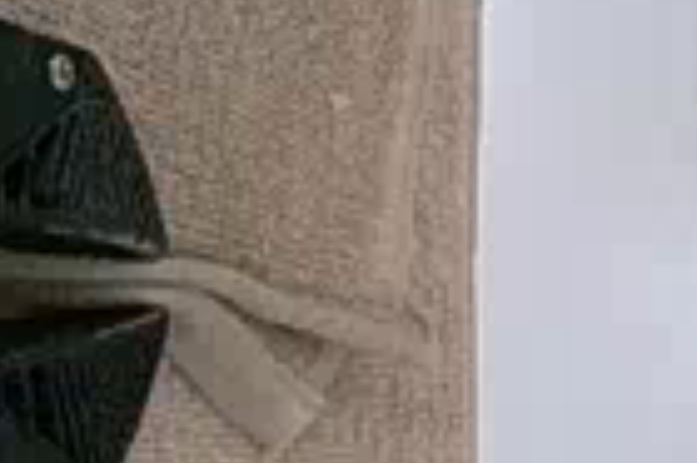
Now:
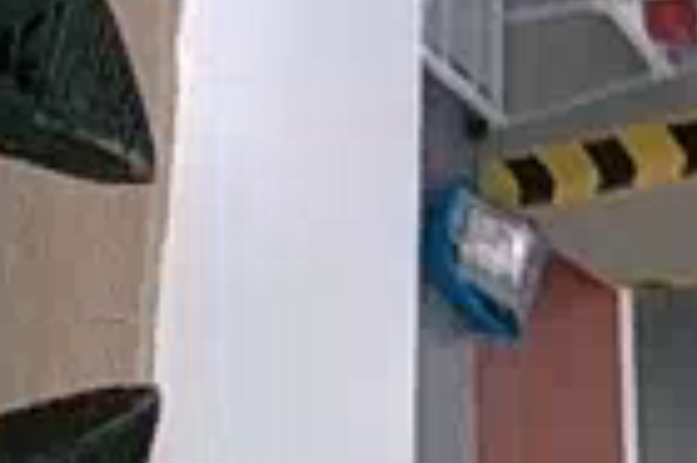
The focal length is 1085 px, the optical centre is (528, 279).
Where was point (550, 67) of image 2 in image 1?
out of view
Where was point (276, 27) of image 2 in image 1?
[548, 150]
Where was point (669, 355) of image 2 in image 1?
out of view
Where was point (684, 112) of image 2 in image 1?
out of view
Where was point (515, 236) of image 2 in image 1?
out of view
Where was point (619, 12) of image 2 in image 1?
out of view
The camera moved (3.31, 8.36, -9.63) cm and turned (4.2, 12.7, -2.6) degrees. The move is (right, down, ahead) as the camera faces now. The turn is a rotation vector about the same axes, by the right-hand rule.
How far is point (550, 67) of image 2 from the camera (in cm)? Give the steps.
Match in image 1: out of view, so can't triangulate
Depth by eye: about 233.6 cm
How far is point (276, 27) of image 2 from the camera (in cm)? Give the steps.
Match in image 1: (548, 150)
Lens distortion: small
Without the rotation = (548, 150) rotated by (-4.2, -12.7, 2.6) degrees = (309, 224)
Shift in y = 224 - 27 = 197 px
Pixels from centre = 224 - 279 = -55 px
Depth = (focal length * move down - pixels from centre * move ahead) / shift = (1085 * 8.36 - (-55) * (-9.63)) / 197 = (9070.6 - 529.65) / 197 = 8540.95 / 197 = 43.4 cm
